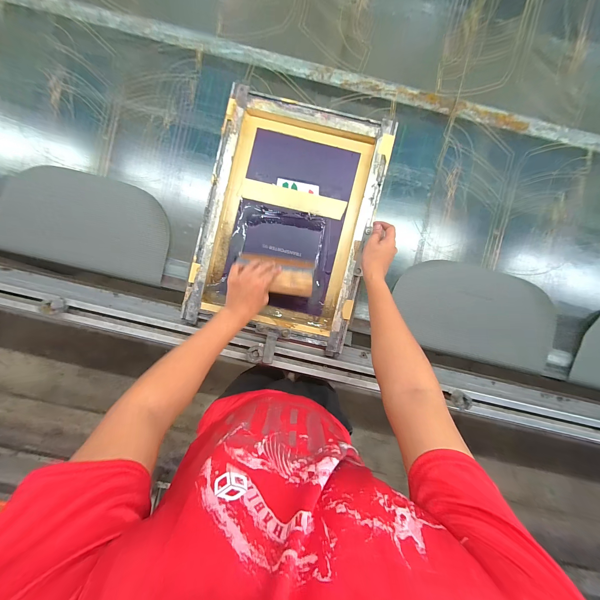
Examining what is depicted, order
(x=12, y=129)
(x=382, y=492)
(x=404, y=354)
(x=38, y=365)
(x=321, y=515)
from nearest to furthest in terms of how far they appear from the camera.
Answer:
(x=321, y=515), (x=382, y=492), (x=404, y=354), (x=12, y=129), (x=38, y=365)

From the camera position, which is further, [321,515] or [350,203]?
[350,203]

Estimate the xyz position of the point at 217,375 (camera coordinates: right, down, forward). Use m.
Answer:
(-0.425, 0.389, 1.316)

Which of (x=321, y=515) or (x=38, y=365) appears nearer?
(x=321, y=515)

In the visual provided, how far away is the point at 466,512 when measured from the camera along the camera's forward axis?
0.763 feet

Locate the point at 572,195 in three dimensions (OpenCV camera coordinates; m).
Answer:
(0.659, -0.252, 0.620)

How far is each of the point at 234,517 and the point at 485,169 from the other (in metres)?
0.822

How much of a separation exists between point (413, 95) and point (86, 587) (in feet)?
2.952

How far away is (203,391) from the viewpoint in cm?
129.7

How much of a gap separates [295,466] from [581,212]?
2.825 ft

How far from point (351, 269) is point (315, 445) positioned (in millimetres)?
398

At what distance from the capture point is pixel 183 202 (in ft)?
2.066

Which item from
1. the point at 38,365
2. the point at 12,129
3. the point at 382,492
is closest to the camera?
the point at 382,492

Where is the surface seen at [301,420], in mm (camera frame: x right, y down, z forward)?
(3, 183, 390)

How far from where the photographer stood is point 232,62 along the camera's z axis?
0.609 metres

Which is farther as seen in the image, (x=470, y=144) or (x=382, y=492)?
(x=470, y=144)

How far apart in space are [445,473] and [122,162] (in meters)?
0.859

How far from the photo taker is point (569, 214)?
24.62 inches

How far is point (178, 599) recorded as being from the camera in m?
0.147

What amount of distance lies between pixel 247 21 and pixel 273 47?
0.074m

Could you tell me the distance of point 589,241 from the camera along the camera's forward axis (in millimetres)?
645

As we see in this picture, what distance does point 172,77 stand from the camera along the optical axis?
0.604 metres

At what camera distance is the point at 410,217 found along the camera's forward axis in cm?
63.8
